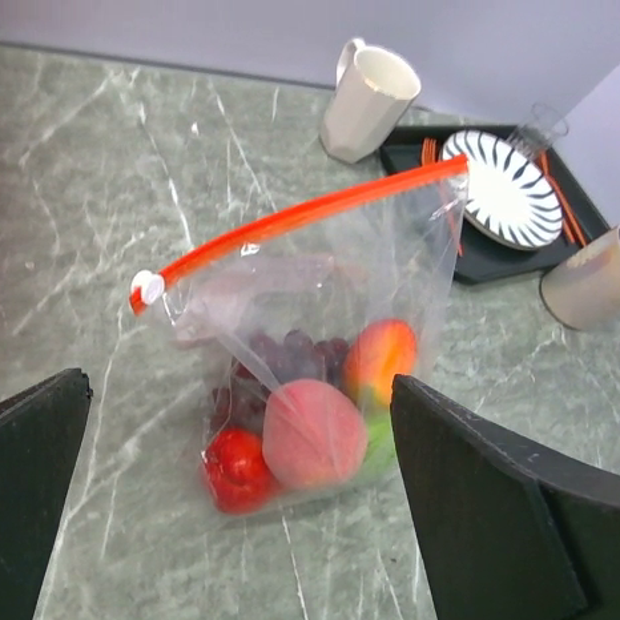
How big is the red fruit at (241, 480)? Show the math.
True size ≈ 5.9 cm
Endpoints: (220, 431), (254, 509)
Size in pixels = √((254 - 220)² + (509 - 431)²) = 85 px
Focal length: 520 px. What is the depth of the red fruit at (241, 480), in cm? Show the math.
Distance from the camera = focal length × true size / size in pixels = 520 × 5.9 / 85 = 36.1 cm
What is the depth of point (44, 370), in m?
0.41
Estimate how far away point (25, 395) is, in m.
0.12
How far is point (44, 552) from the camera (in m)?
0.12
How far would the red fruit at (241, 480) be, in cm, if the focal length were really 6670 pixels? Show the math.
Distance from the camera = focal length × true size / size in pixels = 6670 × 5.9 / 85 = 463.0 cm
